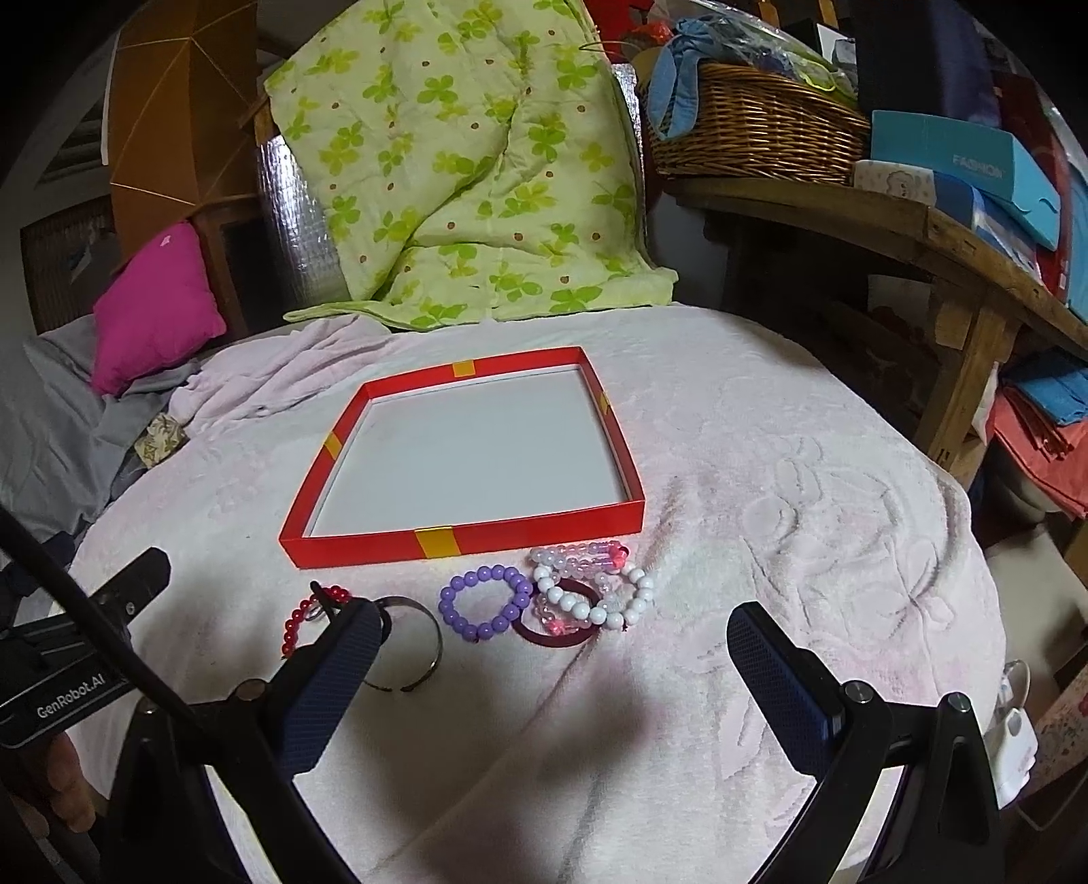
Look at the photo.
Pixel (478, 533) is 25 mm above the bed.
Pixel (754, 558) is 0 mm above the bed.
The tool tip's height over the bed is 105 mm.
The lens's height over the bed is 215 mm.
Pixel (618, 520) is 17 mm above the bed.
